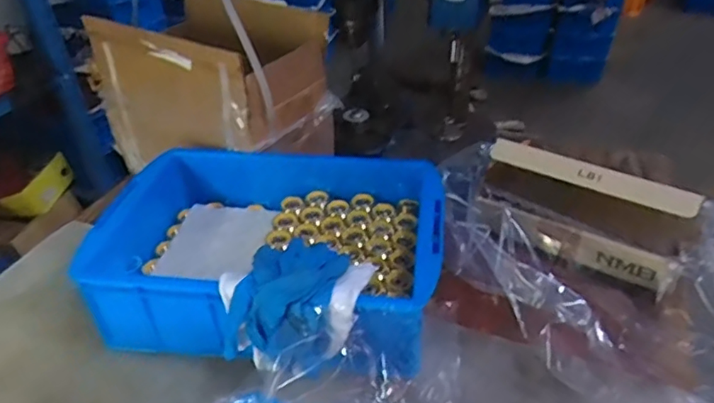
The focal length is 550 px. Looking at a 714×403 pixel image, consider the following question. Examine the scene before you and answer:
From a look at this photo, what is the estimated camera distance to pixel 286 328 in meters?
0.472

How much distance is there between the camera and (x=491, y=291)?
61.2 centimetres

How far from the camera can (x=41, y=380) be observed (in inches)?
22.20

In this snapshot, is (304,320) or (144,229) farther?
(144,229)

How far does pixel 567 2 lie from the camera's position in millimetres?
1837

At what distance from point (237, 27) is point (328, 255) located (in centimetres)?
28.2

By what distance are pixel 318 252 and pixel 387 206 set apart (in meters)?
0.138

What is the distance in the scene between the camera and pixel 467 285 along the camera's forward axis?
63.0 cm

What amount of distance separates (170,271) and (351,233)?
0.206 metres

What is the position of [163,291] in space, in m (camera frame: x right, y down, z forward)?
(-0.183, 0.086, 0.523)

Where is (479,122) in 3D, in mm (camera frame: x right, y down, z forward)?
(186, -120, 838)

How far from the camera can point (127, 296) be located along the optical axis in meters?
0.531

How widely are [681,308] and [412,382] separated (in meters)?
0.290

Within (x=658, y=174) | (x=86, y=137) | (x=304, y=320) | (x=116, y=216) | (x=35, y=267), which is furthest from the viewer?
(x=86, y=137)

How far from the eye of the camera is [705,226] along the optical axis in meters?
0.559

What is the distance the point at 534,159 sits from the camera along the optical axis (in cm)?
64.2

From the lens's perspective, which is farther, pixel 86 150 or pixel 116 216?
pixel 86 150

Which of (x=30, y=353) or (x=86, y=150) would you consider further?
(x=86, y=150)

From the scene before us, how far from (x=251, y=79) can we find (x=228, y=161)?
0.115 m

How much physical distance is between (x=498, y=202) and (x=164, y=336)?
1.355 ft

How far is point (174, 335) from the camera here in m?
0.563

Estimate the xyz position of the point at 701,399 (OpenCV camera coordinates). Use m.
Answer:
(0.320, 0.183, 0.512)

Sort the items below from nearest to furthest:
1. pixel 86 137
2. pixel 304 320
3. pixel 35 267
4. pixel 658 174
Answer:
pixel 304 320, pixel 35 267, pixel 658 174, pixel 86 137
